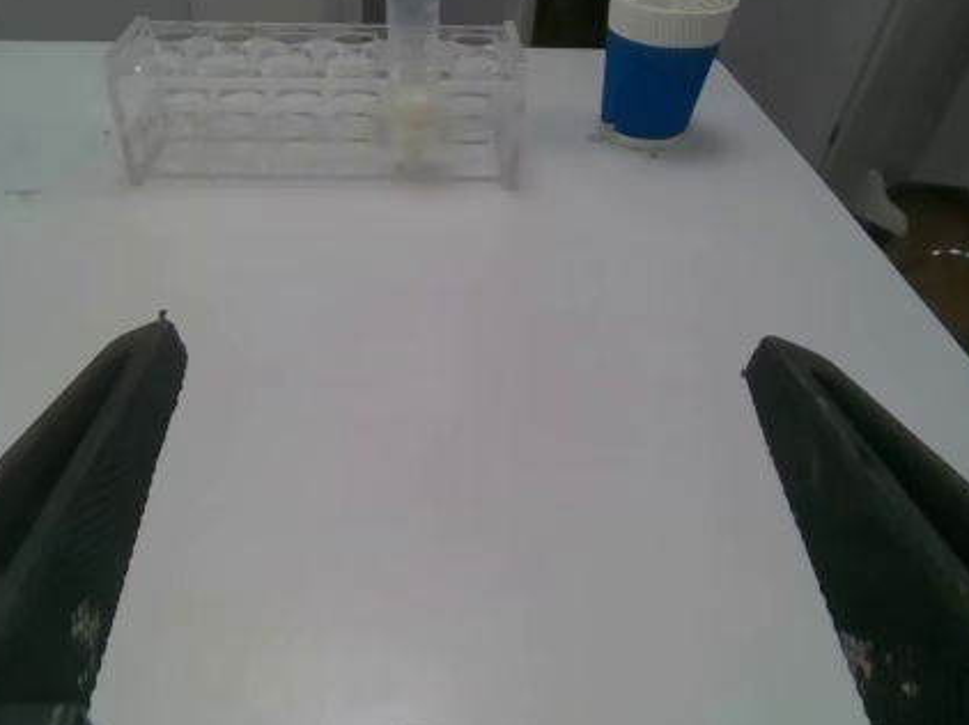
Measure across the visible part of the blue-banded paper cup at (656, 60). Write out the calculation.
Real span ≈ 6.6 cm
Endpoints: (606, 40), (704, 80)
Span in pixels = sqrt((704 - 606)^2 + (80 - 40)^2) = 106 px
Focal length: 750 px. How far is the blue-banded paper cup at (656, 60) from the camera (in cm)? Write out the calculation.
Depth = focal length * real span / span in pixels = 750 * 6.6 / 106 = 46.7 cm
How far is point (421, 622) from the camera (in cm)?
24.2
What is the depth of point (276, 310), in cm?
36.3
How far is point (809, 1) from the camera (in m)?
1.383
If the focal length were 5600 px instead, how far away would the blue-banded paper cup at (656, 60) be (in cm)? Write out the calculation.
Depth = focal length * real span / span in pixels = 5600 * 6.6 / 106 = 348.7 cm
